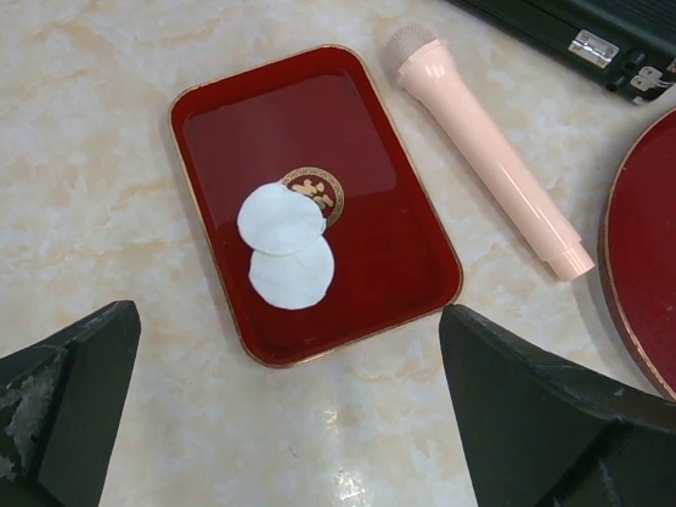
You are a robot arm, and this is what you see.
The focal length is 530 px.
Query: how far away is the red tray at [393, 202] from the camera in this shot
Report lengths in cm.
Result: 41.9 cm
Query: Between pixel [159, 191] and the red tray at [393, 202], how far is it? Report lengths in cm.
Result: 18.7 cm
Query: What's the camera's distance to pixel [69, 382]? Report lengths in cm.
Result: 9.9 cm
Query: Along the viewing direction, how far away is pixel [531, 227]? Report lengths in cm.
Result: 39.8 cm
